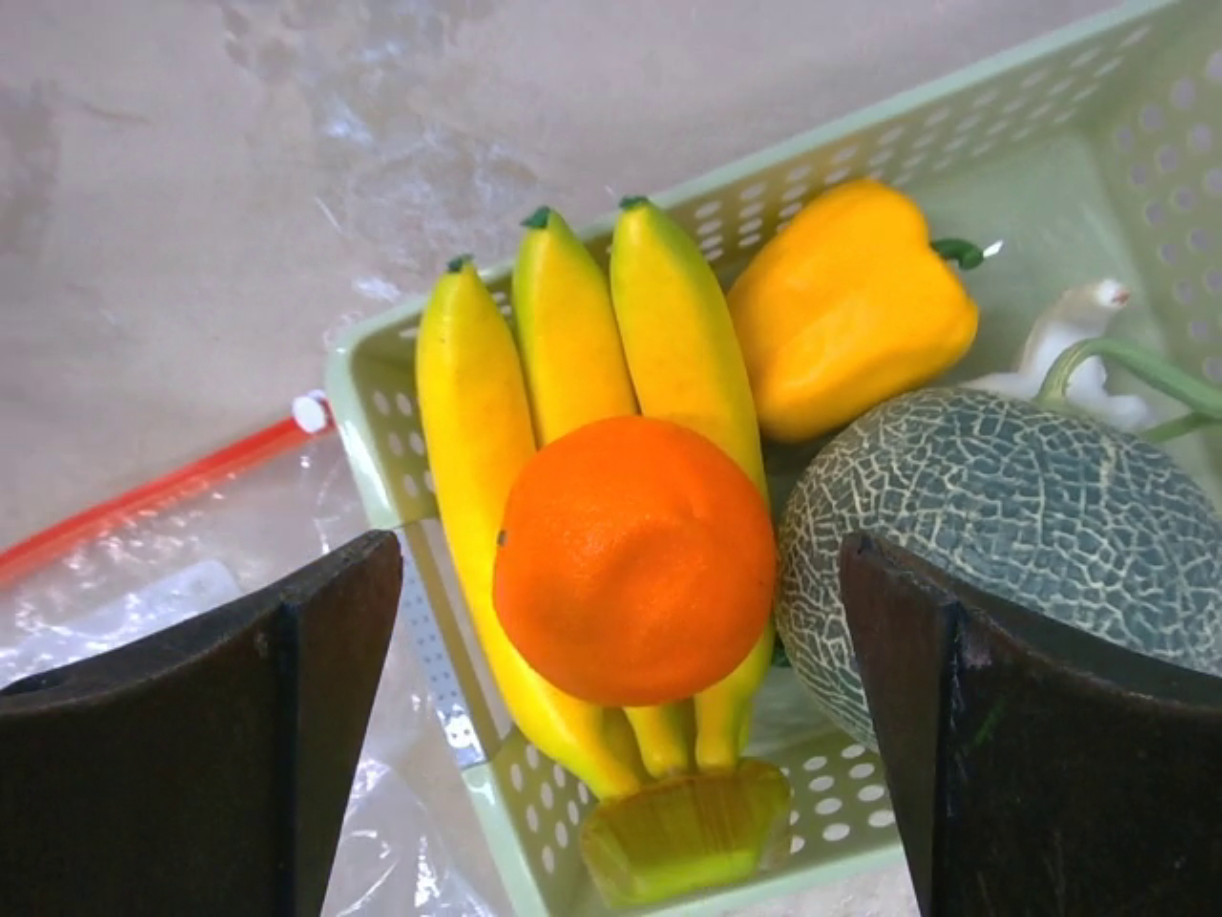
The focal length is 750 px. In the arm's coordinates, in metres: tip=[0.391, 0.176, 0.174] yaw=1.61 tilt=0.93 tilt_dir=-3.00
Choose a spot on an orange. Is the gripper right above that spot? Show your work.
Orange: pixel (634, 581)
Going straight down, the gripper lands at: (633, 540)
Gap right in the picture ≈ 0.001 m
Gap up in the picture ≈ -0.009 m
Picture right, in the arm's axes = (cos(yaw), sin(yaw)) = (cos(1.61), sin(1.61)) = (-0.039, 0.999)
Picture up, in the arm's axes = (-sin(yaw), cos(yaw)) = (-0.999, -0.039)
Move = gap right × picture right + gap up × picture up = 0.001 × (-0.039, 0.999) + (-0.009) × (-0.999, -0.039) = (0.009, 0.001) m
Target = tip + move = (0.391, 0.176) + (0.009, 0.001) = (0.400, 0.177) m
Distance to move = √(0.009² + 0.001²) = 0.009 m
Lined up (within 0.02 m)? 0.009 < 0.02, so yes
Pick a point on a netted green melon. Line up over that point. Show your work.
Netted green melon: pixel (1062, 514)
Going straight down, the gripper lands at: (633, 540)
Gap right in the picture ≈ 0.096 m
Gap up in the picture ≈ 0.006 m
Picture right, in the arm's axes = (cos(yaw), sin(yaw)) = (cos(1.61), sin(1.61)) = (-0.039, 0.999)
Picture up, in the arm's axes = (-sin(yaw), cos(yaw)) = (-0.999, -0.039)
Move = gap right × picture right + gap up × picture up = 0.096 × (-0.039, 0.999) + 0.006 × (-0.999, -0.039) = (-0.010, 0.096) m
Target = tip + move = (0.391, 0.176) + (-0.010, 0.096) = (0.381, 0.272) m
Distance to move = √((-0.010)² + 0.096²) = 0.097 m
Already lined up (within 0.02 m)? 0.097 ≥ 0.02, so no
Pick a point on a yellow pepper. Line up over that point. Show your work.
Yellow pepper: pixel (850, 310)
Going straight down, the gripper lands at: (633, 540)
Gap right in the picture ≈ 0.060 m
Gap up in the picture ≈ 0.067 m
Picture right, in the arm's axes = (cos(yaw), sin(yaw)) = (cos(1.61), sin(1.61)) = (-0.039, 0.999)
Picture up, in the arm's axes = (-sin(yaw), cos(yaw)) = (-0.999, -0.039)
Move = gap right × picture right + gap up × picture up = 0.060 × (-0.039, 0.999) + 0.067 × (-0.999, -0.039) = (-0.069, 0.057) m
Target = tip + move = (0.391, 0.176) + (-0.069, 0.057) = (0.322, 0.233) m
Distance to move = √((-0.069)² + 0.057²) = 0.089 m
Already lined up (within 0.02 m)? 0.089 ≥ 0.02, so no
